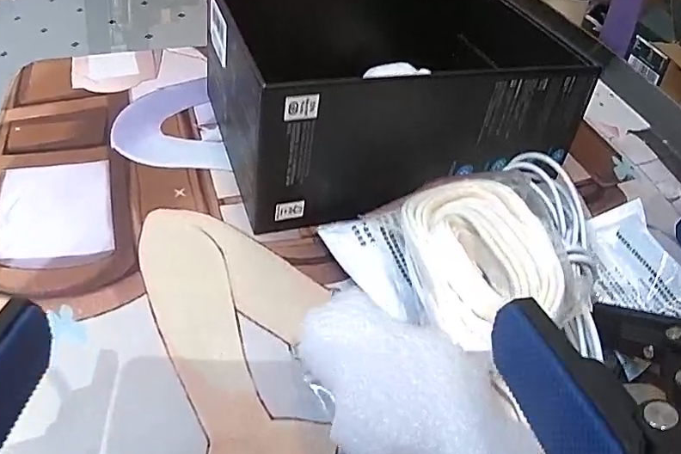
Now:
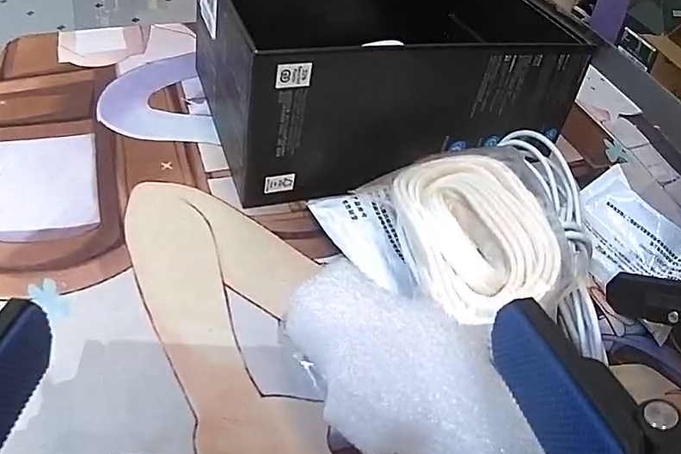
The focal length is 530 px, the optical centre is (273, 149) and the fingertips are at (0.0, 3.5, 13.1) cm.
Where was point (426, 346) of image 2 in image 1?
[430, 373]
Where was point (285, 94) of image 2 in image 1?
[293, 125]
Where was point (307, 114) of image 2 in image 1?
[315, 144]
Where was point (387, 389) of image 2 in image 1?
[389, 414]
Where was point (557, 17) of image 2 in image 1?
[563, 38]
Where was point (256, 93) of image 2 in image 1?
[265, 125]
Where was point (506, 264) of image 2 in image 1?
[510, 290]
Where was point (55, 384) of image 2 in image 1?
[72, 406]
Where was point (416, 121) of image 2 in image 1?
[423, 146]
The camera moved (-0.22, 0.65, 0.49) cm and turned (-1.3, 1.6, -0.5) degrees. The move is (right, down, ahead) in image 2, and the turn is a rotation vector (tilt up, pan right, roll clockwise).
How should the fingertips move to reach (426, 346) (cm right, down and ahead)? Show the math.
In image 1: (430, 373)
Lens distortion: too large to triangulate
Depth by eye ≈ 13.2 cm
Right of the camera ≈ 4.1 cm
Down from the camera ≈ 5.3 cm
From the fingertips = (right, down, depth) - fingertips = (4.1, 5.3, 13.2) - (0.0, 3.5, 13.1) = (4.1, 1.8, 0.1) cm
Between the fingers? maybe
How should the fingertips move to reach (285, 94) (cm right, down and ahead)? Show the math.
In image 1: (293, 125)
Lens distortion: small
Without the rotation = (293, 125) rotated by (1.3, -1.6, 0.5) degrees = (278, 113)
Shift in y = 113 - 94 = 19 px
Pixels from centre = 113 - 149 = -36 px
Depth = (focal length × move down - pixels from centre × move ahead) / shift = (530 × 0.65 - (-36) × 0.49) / 19 = (344.5 - (-17.64)) / 19 = 362.14 / 19 = 19.1 cm
Right of the camera = (x - centre x) × depth / focal length = (285 - 273) × 19.1 / 530 = 0.4 cm
Down from the camera = (y - centre y) × depth / focal length = (94 - 149) × 19.1 / 530 = -2.0 cm
From the fingertips = (right, down, depth) - fingertips = (0.4, -2.0, 19.1) - (0.0, 3.5, 13.1) = (0.4, -5.5, 6.0) cm
Between the fingers? no
